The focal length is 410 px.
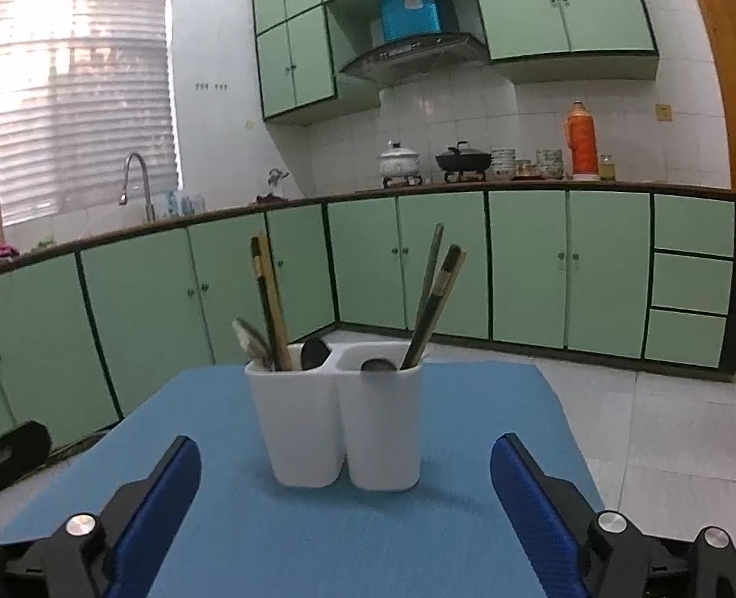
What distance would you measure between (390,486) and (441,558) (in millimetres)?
93

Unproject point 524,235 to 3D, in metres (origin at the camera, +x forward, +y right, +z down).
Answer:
(1.695, 0.678, -0.282)

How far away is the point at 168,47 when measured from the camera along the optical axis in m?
1.92

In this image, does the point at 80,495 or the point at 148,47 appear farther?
the point at 148,47

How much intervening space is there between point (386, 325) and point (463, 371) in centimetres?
169.6

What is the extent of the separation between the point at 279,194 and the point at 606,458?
2.43 metres

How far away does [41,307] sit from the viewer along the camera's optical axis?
1132 millimetres

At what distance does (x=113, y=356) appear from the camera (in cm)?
137.3

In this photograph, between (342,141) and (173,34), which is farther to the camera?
(342,141)

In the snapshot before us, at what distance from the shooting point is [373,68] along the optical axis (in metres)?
2.06

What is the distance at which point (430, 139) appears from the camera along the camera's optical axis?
239.5 centimetres

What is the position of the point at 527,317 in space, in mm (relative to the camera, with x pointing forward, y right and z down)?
(1781, 725, 74)

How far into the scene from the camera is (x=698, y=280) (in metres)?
1.26

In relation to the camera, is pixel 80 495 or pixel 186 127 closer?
pixel 80 495

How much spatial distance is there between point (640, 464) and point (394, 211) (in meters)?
1.58

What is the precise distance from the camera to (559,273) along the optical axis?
5.389ft

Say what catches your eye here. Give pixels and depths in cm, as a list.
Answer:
- white two-compartment utensil holder [331, 420]: 34.6 cm

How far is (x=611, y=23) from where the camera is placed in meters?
1.24
